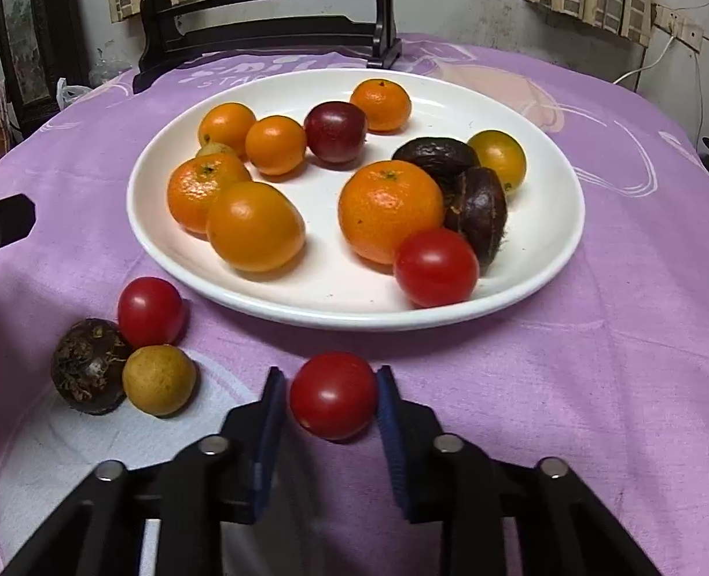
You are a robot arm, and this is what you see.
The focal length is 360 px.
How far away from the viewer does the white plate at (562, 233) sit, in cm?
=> 14
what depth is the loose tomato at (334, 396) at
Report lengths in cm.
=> 10
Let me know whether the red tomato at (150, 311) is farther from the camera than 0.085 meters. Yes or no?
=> yes
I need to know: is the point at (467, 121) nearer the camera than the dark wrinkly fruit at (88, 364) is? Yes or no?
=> no
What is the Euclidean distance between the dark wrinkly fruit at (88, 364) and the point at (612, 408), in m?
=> 0.21
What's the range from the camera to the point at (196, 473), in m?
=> 0.06
